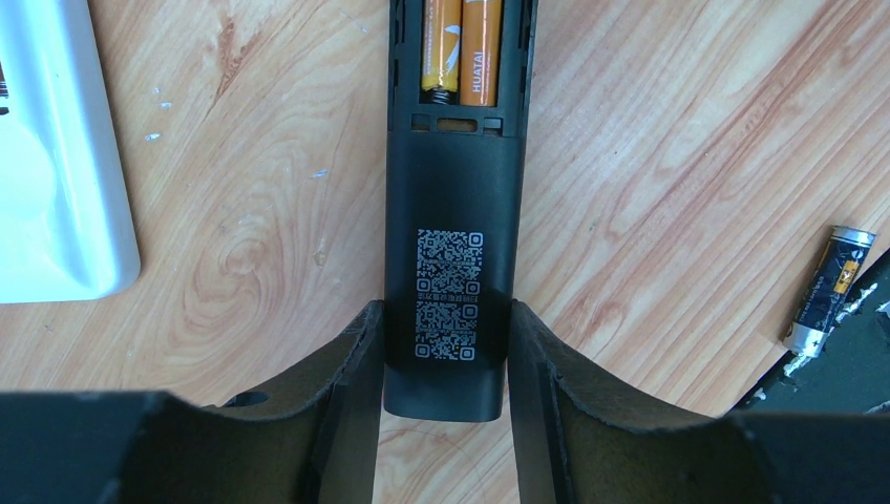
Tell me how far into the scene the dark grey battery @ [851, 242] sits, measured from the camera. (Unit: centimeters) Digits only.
13.7

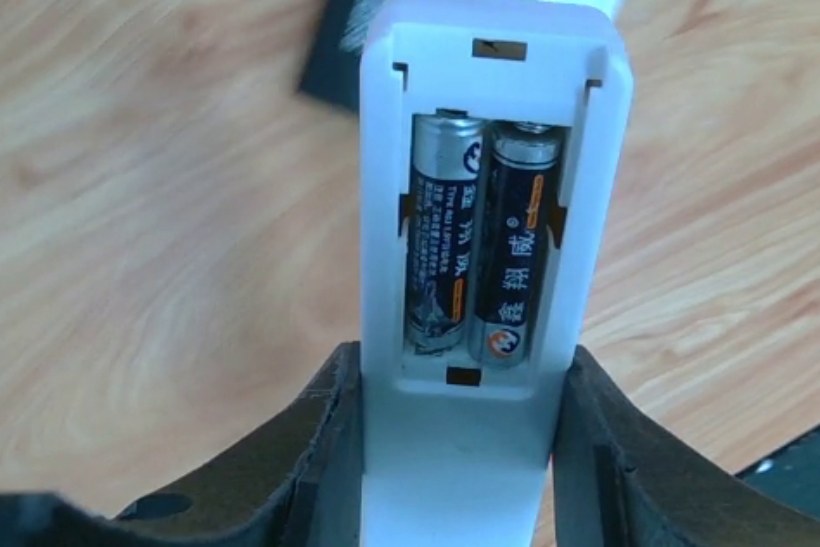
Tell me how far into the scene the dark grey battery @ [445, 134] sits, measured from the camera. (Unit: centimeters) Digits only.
10.3

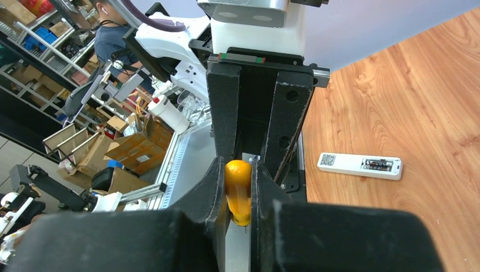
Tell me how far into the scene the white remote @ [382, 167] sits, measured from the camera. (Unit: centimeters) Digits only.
42.7

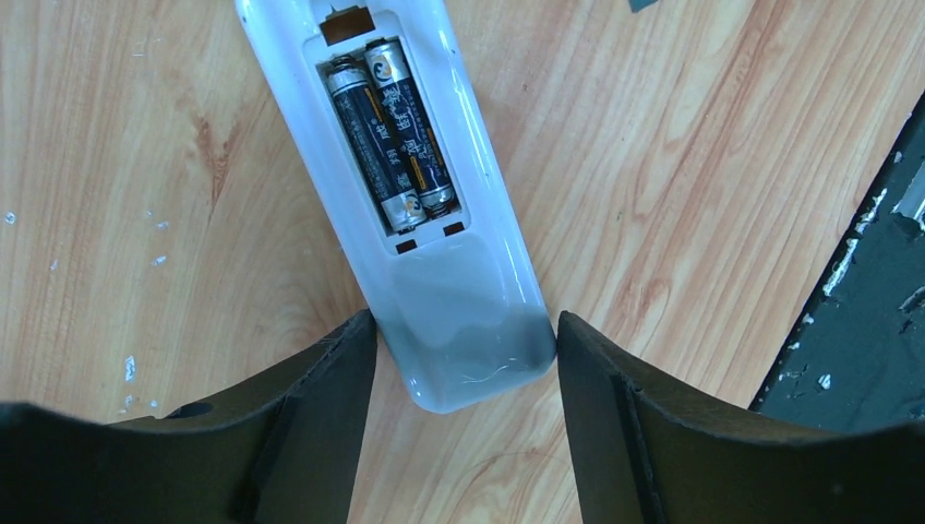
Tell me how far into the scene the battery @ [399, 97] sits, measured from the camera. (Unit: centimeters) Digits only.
11.8

